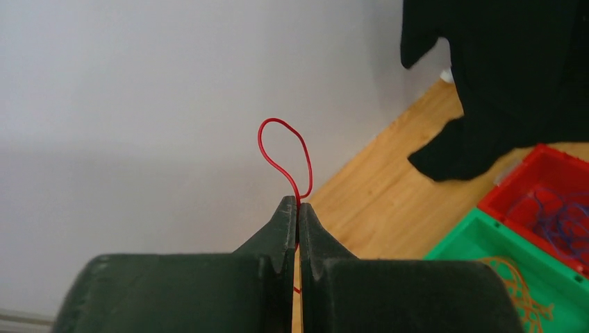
Tell me the distance between the camera and point (x=389, y=220). Roughly is fine. Tell me briefly.
It's 21 inches away.

Distance from camera to point (x=154, y=120): does it exceed 9 inches? True or false?
True.

In the actual world, point (x=154, y=120) is how far from point (x=574, y=67)? Roughly is fine. Tell me briefly.
Close to 24 inches.

